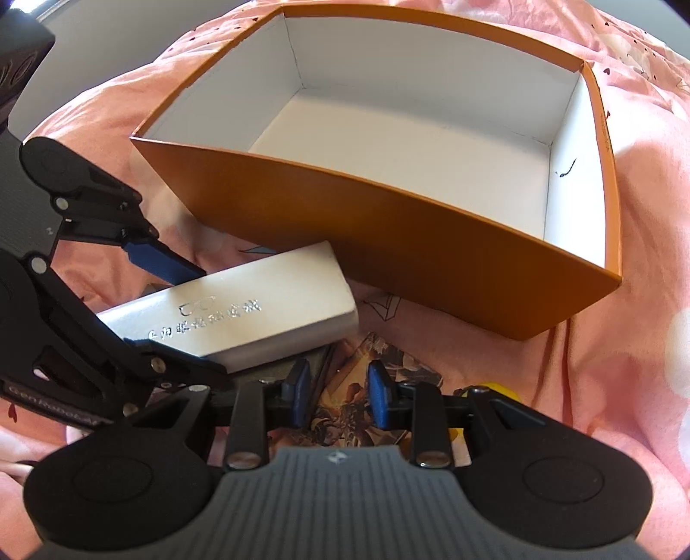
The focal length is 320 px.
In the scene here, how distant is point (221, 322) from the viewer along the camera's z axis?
151 millimetres

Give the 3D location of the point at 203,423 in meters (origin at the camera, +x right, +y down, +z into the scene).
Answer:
(-0.035, 0.034, 0.073)

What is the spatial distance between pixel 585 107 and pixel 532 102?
0.080 metres

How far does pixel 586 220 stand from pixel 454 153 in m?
0.153

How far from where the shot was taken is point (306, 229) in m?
0.185

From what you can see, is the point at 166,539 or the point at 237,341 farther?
the point at 237,341

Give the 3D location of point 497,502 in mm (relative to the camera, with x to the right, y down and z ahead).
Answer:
(26, 35, 40)

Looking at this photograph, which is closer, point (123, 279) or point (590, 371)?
point (590, 371)

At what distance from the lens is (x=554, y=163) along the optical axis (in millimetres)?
232

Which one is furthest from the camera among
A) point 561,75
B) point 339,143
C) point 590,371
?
point 339,143

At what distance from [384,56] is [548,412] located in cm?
33.1

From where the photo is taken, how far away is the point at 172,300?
159 mm

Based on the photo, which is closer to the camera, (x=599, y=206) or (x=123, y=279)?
(x=599, y=206)

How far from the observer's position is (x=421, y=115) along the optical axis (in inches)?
11.37

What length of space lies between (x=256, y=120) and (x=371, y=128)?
0.117m

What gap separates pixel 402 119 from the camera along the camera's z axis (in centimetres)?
29.1

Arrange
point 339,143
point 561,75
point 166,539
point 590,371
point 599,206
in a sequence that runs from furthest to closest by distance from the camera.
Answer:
point 339,143 → point 561,75 → point 590,371 → point 599,206 → point 166,539

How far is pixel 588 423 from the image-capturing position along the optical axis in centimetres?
15.1

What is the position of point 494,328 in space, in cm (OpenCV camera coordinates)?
(10.3, 2.6, 19.8)

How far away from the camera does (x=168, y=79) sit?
0.861ft

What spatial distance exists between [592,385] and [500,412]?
0.140 m

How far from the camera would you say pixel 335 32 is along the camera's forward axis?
0.793 ft

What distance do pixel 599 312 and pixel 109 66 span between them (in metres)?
1.561
